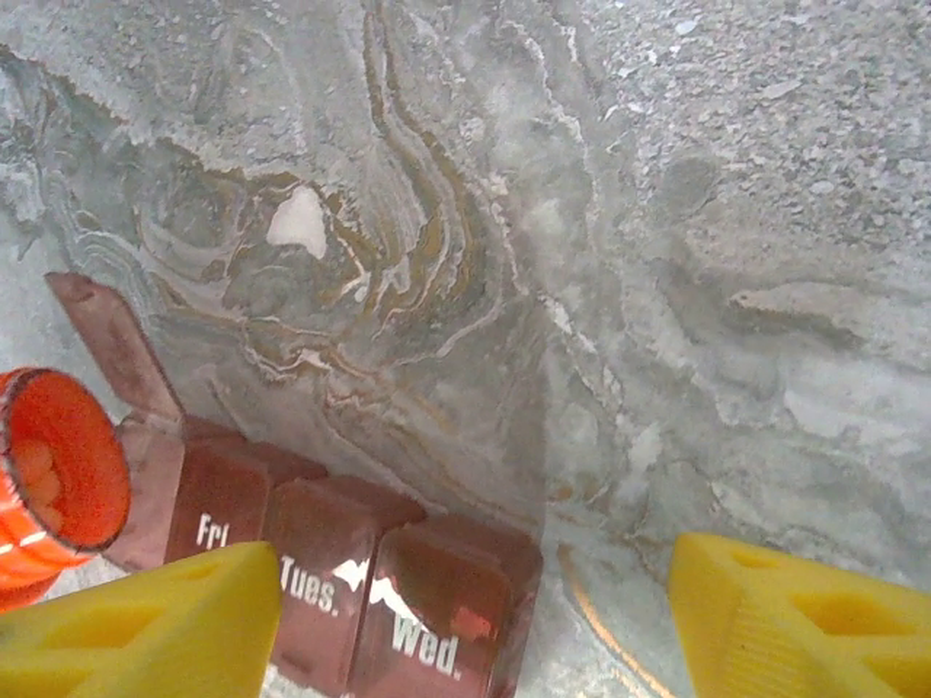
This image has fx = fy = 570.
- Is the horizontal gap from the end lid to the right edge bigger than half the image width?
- yes
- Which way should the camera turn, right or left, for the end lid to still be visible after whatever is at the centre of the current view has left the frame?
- left
